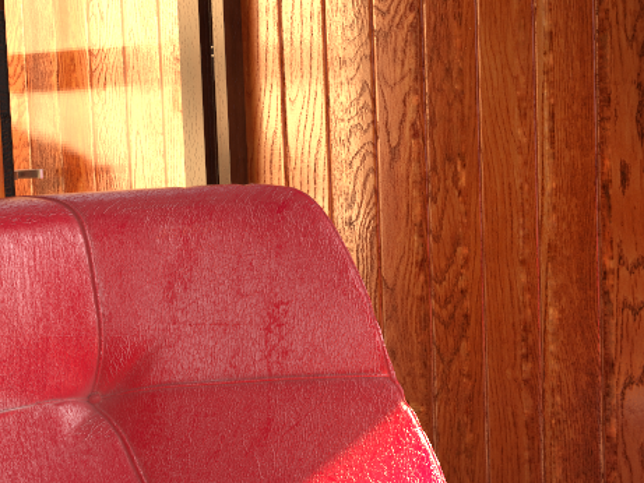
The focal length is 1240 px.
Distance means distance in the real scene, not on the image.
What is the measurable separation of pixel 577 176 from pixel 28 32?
4.58 ft

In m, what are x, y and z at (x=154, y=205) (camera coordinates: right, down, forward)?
(-0.13, -0.03, 0.97)

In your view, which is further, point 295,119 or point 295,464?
point 295,119

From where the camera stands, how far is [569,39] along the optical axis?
7.62 ft

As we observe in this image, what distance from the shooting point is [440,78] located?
8.16ft

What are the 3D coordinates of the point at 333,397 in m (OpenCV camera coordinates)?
(0.01, 0.12, 0.98)

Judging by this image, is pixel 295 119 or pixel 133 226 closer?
pixel 133 226

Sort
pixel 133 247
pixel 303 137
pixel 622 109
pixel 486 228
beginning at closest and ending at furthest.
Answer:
pixel 133 247 < pixel 622 109 < pixel 486 228 < pixel 303 137

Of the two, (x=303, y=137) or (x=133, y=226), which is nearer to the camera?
(x=133, y=226)

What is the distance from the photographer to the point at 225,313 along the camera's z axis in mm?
972

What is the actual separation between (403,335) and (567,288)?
1.25 ft

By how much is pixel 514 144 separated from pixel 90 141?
1.05 metres

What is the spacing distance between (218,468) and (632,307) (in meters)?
1.50

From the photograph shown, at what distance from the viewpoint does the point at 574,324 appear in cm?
237

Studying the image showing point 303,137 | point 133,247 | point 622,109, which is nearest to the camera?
point 133,247

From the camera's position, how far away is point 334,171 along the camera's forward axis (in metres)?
2.65

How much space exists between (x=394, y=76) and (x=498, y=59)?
23cm

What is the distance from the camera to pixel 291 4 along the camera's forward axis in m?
2.68

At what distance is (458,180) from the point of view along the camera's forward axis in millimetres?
2483

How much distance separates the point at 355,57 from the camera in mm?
2596

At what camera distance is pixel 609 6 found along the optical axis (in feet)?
7.47

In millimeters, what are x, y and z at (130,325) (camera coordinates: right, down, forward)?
(-149, 66, 955)

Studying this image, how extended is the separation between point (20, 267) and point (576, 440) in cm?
168
